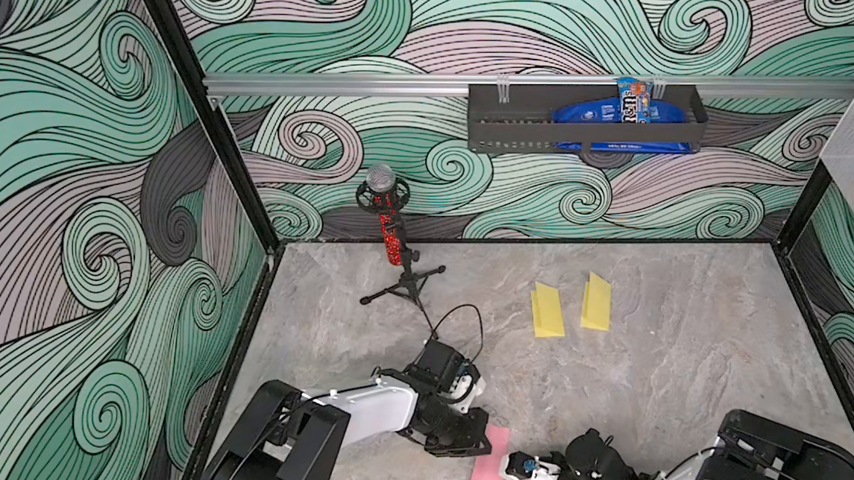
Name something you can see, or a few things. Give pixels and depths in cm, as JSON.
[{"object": "black tripod mic stand", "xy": [389, 194], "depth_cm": 97.7}]
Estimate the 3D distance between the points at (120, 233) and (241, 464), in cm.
50.7
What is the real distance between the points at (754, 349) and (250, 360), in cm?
97.5
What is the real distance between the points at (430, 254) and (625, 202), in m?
0.449
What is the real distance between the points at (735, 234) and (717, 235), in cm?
4.0
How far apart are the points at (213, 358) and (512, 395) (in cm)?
58.1
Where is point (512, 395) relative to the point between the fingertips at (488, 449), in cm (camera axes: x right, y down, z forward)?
4.3, -7.6, 7.3
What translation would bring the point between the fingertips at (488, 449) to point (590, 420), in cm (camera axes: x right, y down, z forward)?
17.9, -3.7, 4.4
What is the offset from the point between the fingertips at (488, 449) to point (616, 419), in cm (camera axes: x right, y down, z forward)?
22.5, -4.0, 4.3
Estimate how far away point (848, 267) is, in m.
1.065
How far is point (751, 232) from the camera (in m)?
1.265
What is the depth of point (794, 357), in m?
1.038
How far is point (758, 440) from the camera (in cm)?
52.5
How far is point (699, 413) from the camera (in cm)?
96.1
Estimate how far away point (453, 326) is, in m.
1.089
